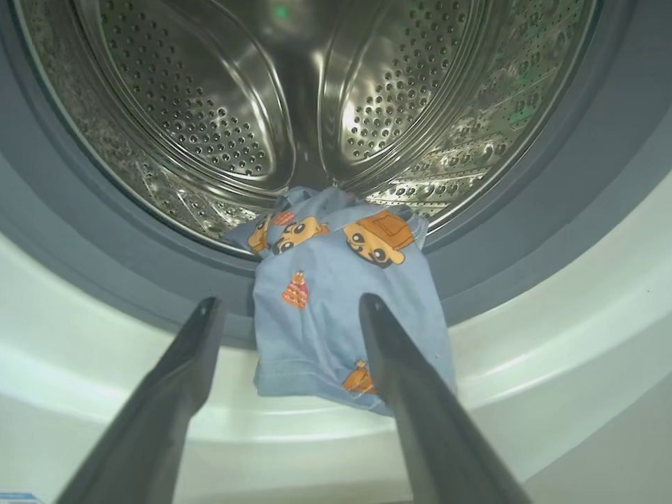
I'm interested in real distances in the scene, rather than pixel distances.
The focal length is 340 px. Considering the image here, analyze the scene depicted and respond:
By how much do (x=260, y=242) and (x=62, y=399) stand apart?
148mm

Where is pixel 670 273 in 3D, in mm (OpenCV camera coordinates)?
(190, 12, 205)

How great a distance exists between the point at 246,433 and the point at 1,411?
14.2cm

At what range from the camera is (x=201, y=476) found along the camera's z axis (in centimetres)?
25.1

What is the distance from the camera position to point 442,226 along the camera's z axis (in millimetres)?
248

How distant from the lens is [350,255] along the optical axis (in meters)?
0.20

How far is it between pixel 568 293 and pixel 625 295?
0.04 metres

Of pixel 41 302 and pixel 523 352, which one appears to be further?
pixel 523 352

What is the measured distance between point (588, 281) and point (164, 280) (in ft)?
0.78

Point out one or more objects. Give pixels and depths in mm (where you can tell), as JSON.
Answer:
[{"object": "drum", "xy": [202, 92]}, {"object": "gasket", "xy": [64, 230], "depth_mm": 132}]

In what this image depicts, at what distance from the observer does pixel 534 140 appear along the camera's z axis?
0.694 feet

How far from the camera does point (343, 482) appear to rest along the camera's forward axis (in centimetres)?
31.1

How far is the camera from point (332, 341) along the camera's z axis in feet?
0.60

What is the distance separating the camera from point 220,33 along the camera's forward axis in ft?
1.10

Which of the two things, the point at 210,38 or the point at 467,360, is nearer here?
the point at 467,360

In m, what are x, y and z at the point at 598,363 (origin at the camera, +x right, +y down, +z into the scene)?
(0.169, 0.072, 0.234)

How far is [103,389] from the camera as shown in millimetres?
187
